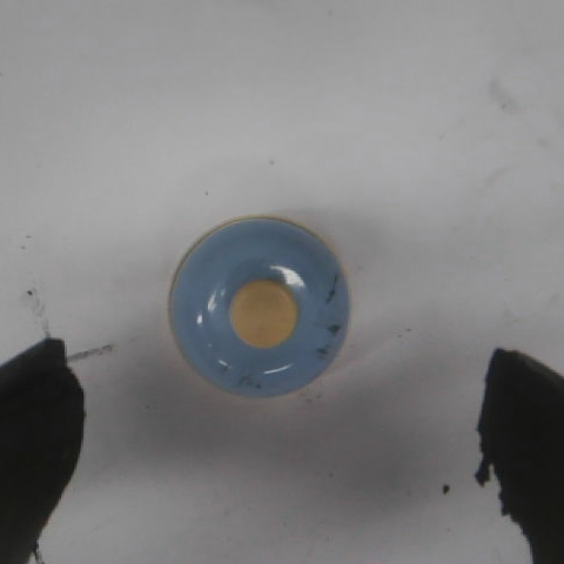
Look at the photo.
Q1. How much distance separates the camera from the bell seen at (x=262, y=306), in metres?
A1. Maybe 0.168 m.

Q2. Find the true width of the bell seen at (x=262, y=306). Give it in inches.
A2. 2.2 in or so.

